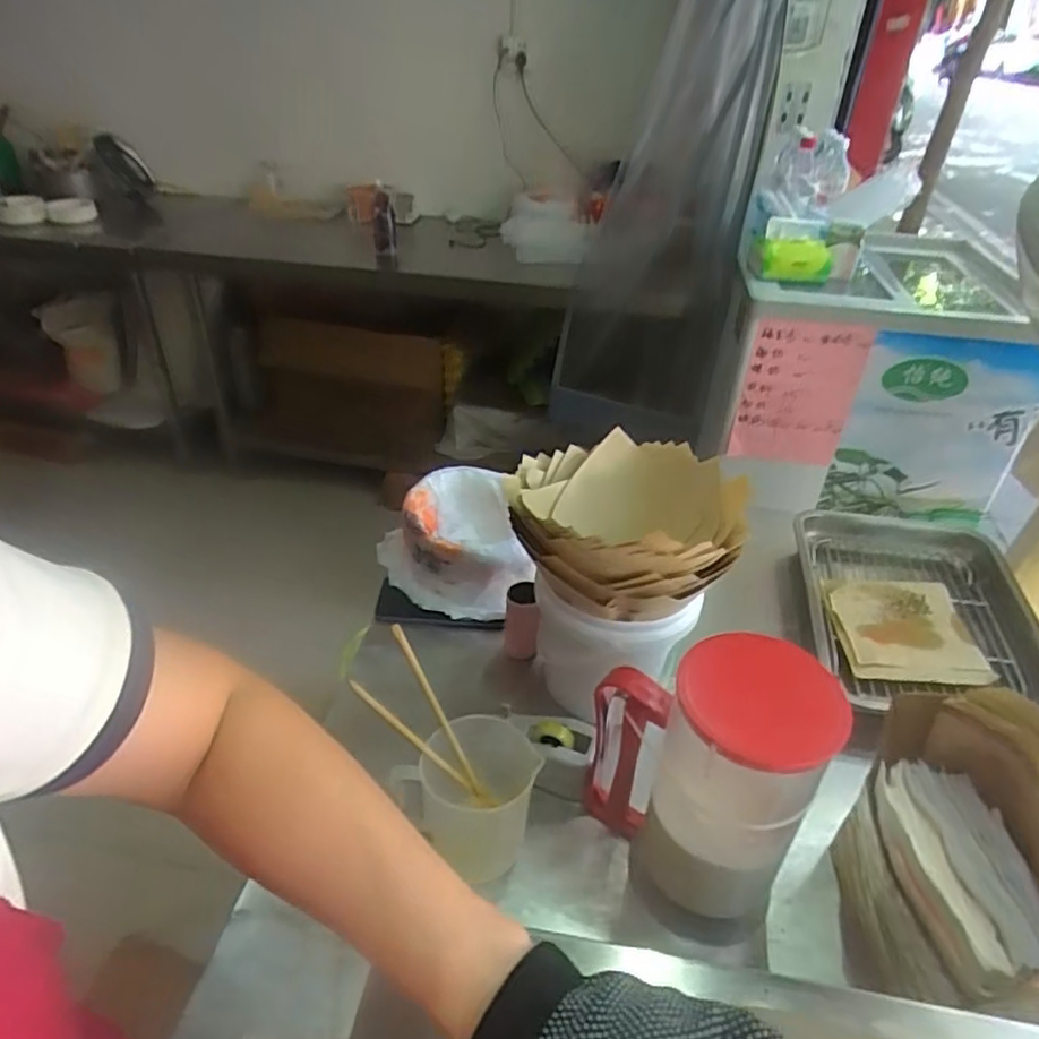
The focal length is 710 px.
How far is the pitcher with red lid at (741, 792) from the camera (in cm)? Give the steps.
Edge pixels: (777, 637), (707, 918)
Real span: about 22.5 cm
Span in pixels = sqrt((777 - 707)^2 + (918 - 637)^2) = 290 px
Distance = focal length * real span / span in pixels = 710 * 22.5 / 290 = 55.1 cm
